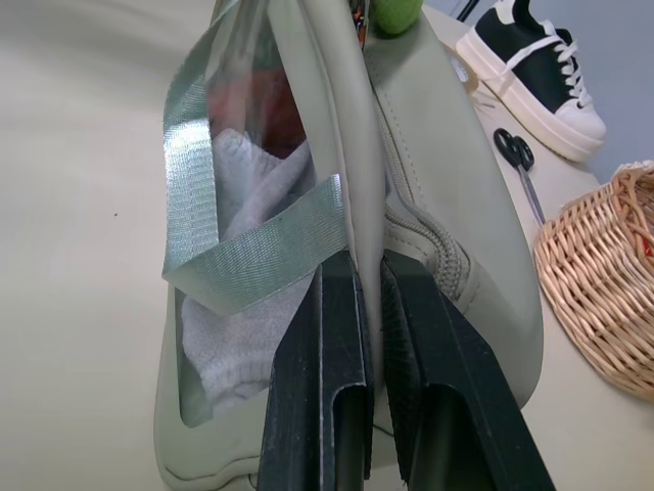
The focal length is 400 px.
Q1. Is it the case that the point at column 488, row 224 is closer to the camera than the point at column 208, row 184?
A1. Yes

Q2. Compute the depth of the point at column 359, row 65 in camera coordinates. Reply in plain English.
A2. Roughly 10 centimeters.

Q3. How much more distant from the viewpoint is the point at column 522, row 329 than the point at column 414, row 322? Reply in plain English.
A3. 4 centimeters, approximately.

Q4. What distance separates the point at column 474, row 353 from the camera? Reply in plain English.
A4. That's 6 centimeters.

Q5. Depth reading at the point at column 132, row 451? Reply in plain English.
A5. Depth: 17 centimeters.

Q6. What's the length of the vector from the point at column 488, row 224 to the point at column 132, row 451? Reply in plain English.
A6. They're about 16 centimeters apart.

